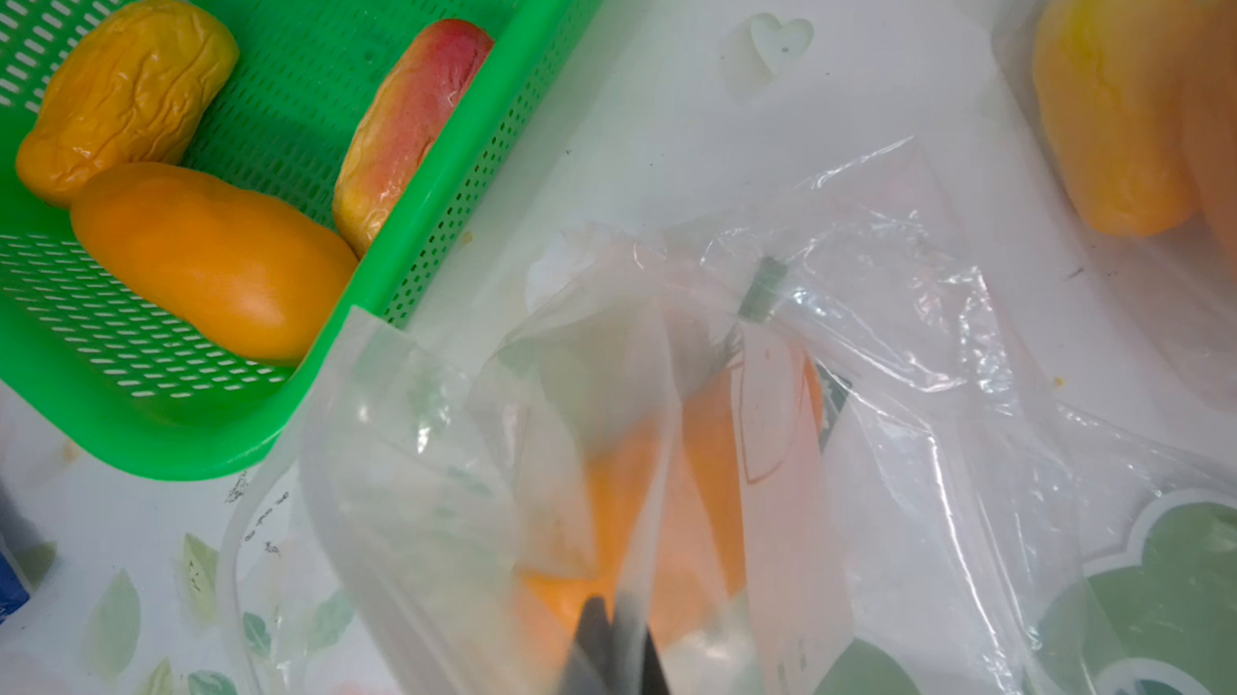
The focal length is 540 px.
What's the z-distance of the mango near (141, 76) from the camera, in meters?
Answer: Roughly 0.262 m.
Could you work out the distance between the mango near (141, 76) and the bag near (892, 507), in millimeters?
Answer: Best guess: 408 mm.
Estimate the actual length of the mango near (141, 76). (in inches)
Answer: It's about 4.3 in long.
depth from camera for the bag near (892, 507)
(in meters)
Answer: Maybe 0.246 m.
